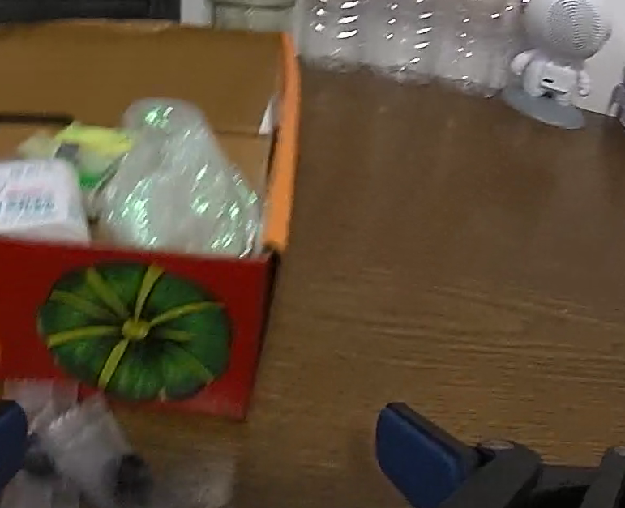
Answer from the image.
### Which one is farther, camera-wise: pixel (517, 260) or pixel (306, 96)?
pixel (306, 96)

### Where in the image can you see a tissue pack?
(14, 202)

